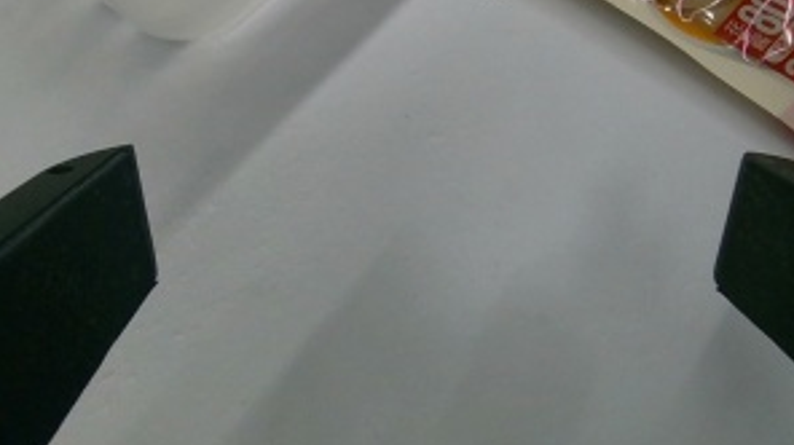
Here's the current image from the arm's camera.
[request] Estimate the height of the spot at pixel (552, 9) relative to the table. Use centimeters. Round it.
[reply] roughly 0 centimeters
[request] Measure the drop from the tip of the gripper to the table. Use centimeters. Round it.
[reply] roughly 3 centimeters
